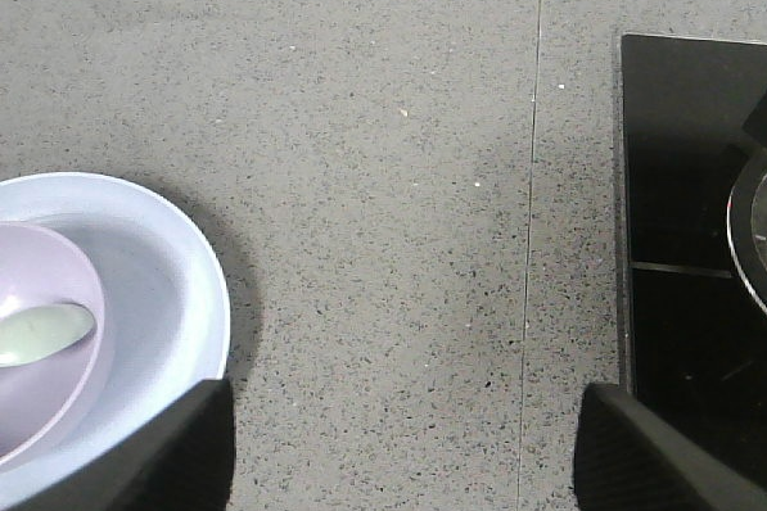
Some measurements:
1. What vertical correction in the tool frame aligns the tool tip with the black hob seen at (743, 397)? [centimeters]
12.0 centimeters down.
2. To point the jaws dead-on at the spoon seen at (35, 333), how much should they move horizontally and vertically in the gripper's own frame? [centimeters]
19.6 centimeters left and 8.1 centimeters down.
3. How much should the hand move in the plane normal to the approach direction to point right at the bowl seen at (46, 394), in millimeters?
197 millimeters left and 117 millimeters down.
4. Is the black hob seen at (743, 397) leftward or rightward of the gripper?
Right.
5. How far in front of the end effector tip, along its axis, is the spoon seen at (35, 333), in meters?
~0.203 meters.
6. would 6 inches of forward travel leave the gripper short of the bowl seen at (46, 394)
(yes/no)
Yes.
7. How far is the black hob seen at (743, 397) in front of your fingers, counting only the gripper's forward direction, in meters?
~0.199 meters.
